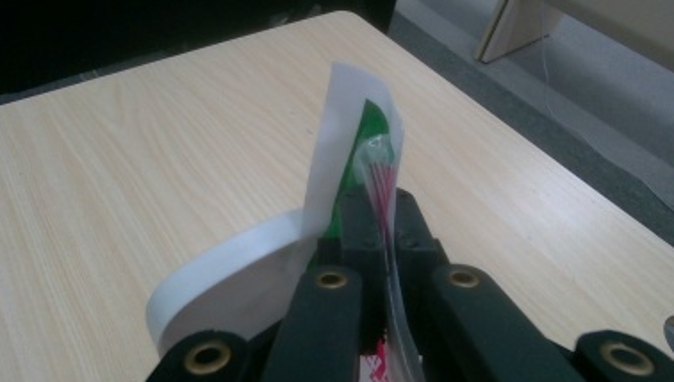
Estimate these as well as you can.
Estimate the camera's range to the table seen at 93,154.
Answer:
13.9in
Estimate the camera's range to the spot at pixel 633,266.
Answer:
13.9in
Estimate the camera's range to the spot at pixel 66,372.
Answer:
9.7in
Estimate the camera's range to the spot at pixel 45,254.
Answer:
11.5in
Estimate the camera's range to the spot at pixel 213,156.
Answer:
14.6in
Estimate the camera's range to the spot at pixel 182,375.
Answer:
2.1in
